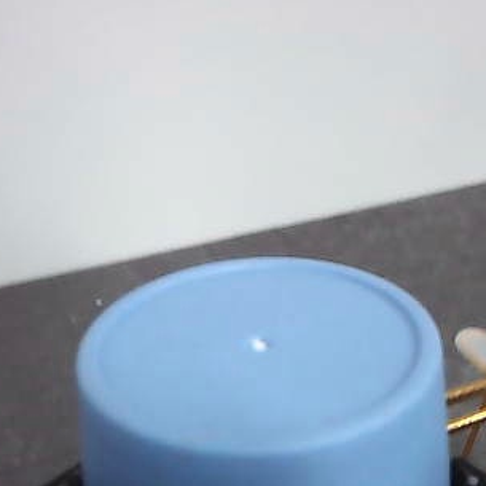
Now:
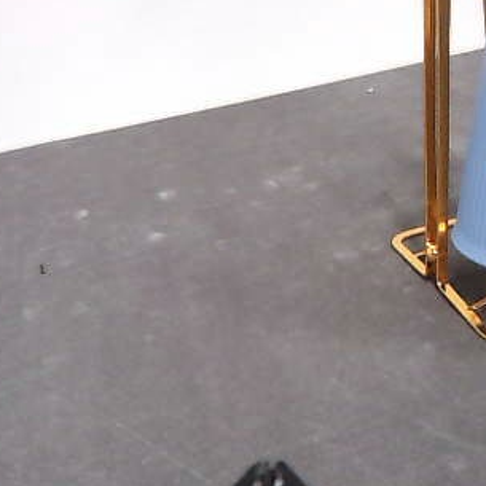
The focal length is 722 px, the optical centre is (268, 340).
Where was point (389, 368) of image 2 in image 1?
out of view
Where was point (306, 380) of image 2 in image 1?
out of view
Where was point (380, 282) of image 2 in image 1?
out of view
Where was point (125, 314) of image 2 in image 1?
out of view
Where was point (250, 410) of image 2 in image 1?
out of view
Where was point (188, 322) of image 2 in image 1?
out of view
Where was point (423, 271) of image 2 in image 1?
out of view
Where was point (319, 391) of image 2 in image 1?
out of view
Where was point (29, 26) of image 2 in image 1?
out of view
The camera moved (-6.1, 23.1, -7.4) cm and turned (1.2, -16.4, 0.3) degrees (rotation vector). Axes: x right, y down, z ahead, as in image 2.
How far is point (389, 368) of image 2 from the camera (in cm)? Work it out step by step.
In image 1: out of view, so can't triangulate
Depth by eye ≈ 33.7 cm
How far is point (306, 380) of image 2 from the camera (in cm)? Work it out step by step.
In image 1: out of view, so can't triangulate
Depth by eye ≈ 33.9 cm
